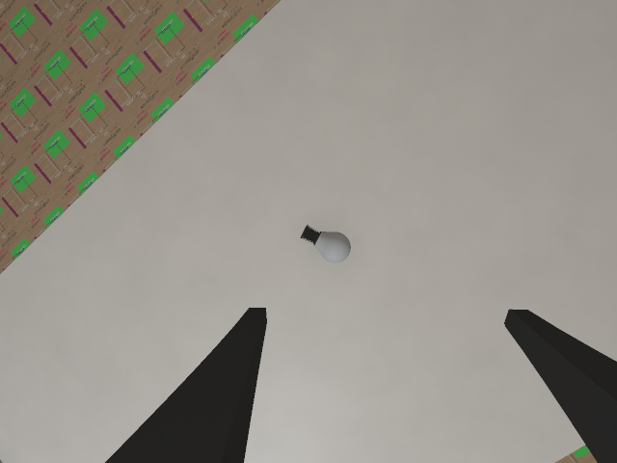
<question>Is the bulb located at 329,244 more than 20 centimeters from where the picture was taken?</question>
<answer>Yes.</answer>
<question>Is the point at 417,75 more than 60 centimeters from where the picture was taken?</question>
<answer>No.</answer>
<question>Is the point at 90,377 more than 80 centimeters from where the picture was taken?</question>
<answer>No.</answer>
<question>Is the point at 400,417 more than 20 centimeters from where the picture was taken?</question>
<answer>Yes.</answer>
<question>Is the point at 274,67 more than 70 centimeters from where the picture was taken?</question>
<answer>No.</answer>
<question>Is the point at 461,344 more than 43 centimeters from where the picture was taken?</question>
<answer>No.</answer>
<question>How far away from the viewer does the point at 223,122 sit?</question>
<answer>33.5 centimeters.</answer>
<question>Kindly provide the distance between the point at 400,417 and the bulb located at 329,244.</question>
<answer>21.8 centimeters.</answer>
